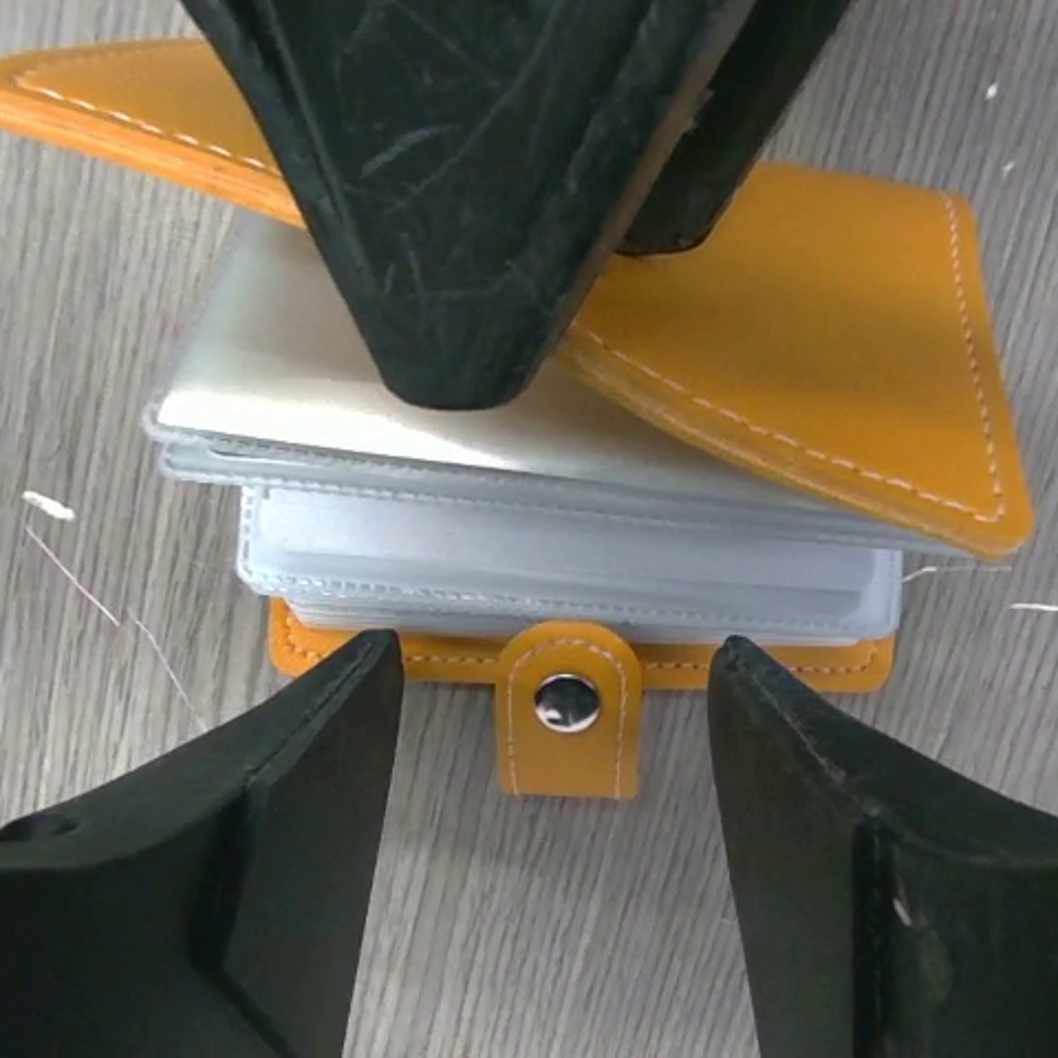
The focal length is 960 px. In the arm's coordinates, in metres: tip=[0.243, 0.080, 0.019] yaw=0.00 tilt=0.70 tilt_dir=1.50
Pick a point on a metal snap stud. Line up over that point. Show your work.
Metal snap stud: pixel (567, 704)
Going straight down, the gripper lands at: (546, 656)
Gap right in the picture ≈ 0.003 m
Gap up in the picture ≈ -0.005 m
Picture right, in the arm's axes = (cos(yaw), sin(yaw)) = (cos(0.00), sin(0.00)) = (1.000, 0.000)
Picture up, in the arm's axes = (-sin(yaw), cos(yaw)) = (0.000, 1.000)
Move = gap right · picture right + gap up · picture up = 0.003 · (1.000, 0.000) + (-0.005) · (0.000, 1.000) = (0.003, -0.005) m
New position = tip + move = (0.243, 0.080) + (0.003, -0.005) = (0.246, 0.075) m
Distance to move = √(0.003² + (-0.005)²) = 0.006 m
Lined up to begin with (within 0.02 m)? 0.006 < 0.02, so yes
